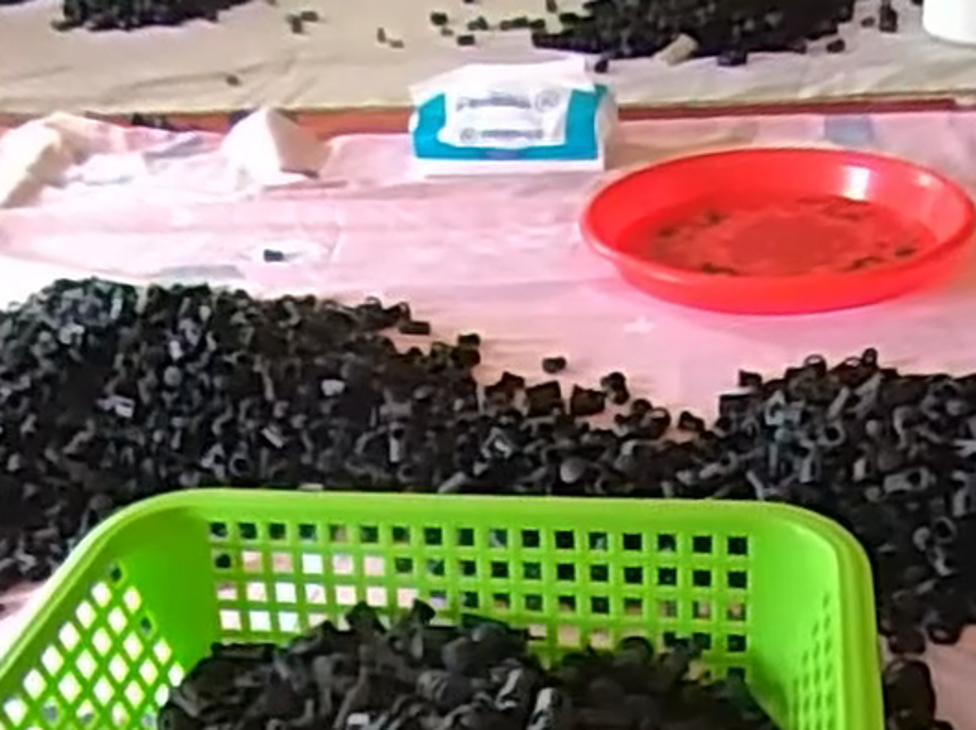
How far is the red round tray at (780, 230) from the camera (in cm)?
89.5
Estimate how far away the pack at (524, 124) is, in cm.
106.1
